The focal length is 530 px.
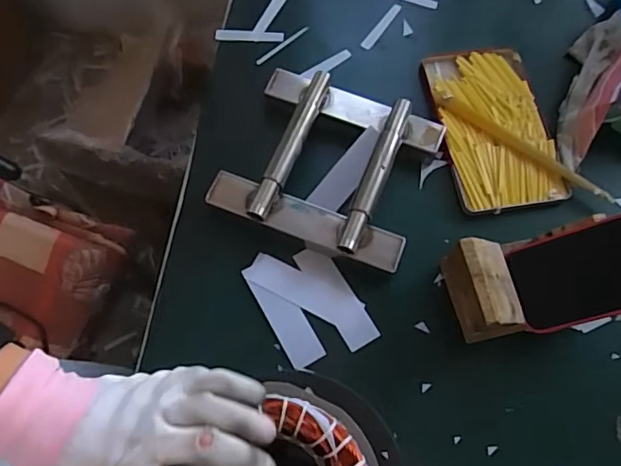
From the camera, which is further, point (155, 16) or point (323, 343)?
point (155, 16)

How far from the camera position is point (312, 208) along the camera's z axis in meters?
0.53

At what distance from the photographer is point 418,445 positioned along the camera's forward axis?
1.530 ft

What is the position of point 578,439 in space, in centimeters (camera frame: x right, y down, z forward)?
(23.7, 18.2, 47.4)

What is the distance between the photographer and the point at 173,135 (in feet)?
3.99

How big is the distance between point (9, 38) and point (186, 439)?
4.326 ft

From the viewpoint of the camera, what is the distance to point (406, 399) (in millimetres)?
483

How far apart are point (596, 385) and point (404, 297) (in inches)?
7.50

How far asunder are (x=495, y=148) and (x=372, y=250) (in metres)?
0.19

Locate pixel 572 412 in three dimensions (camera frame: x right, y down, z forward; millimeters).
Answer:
(237, 162, 482)

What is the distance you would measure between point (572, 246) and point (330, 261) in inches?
13.80

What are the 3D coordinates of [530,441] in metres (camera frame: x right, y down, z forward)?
(0.194, 0.183, 0.471)

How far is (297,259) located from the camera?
0.53 metres

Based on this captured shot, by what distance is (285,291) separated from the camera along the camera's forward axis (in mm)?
517

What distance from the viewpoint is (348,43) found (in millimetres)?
627

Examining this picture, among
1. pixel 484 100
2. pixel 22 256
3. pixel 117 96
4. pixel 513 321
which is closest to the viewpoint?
pixel 513 321

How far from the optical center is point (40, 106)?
137.9 centimetres

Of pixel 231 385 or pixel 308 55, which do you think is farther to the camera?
pixel 308 55

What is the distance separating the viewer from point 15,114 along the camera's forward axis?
1.35 m

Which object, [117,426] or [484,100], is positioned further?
[484,100]

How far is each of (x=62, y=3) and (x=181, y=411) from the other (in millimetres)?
1419

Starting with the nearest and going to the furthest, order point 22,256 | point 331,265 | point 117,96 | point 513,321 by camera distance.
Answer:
point 513,321, point 331,265, point 22,256, point 117,96

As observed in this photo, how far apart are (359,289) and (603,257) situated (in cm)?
34.7
